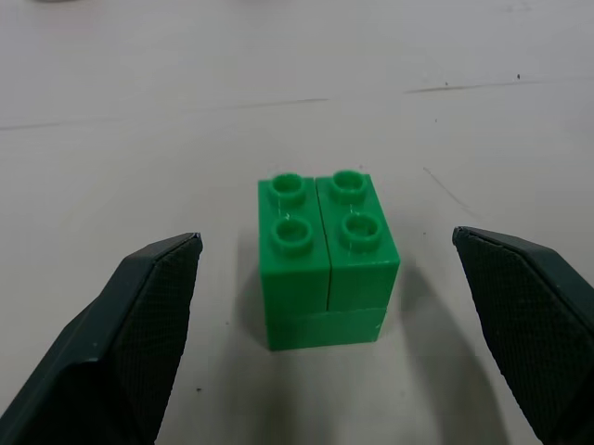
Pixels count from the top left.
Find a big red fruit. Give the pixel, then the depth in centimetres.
I don't see a big red fruit.

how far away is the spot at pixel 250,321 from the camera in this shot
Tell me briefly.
The spot at pixel 250,321 has a depth from the camera of 11.2 cm.

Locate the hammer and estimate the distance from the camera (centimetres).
I don't see a hammer.

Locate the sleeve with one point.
I can't spot any sleeve.

